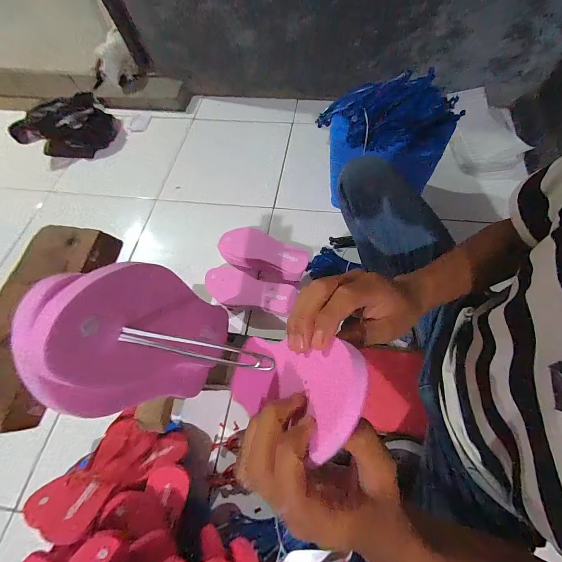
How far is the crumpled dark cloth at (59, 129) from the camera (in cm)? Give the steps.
Endpoints: (8, 126), (119, 126)
Physical size ≈ 41.4 cm
Size in the image = 119 - 8 = 111 px
Focal length ≈ 280 px
Depth = focal length × physical size / size in the image = 280 × 41.4 / 111 = 104.4 cm
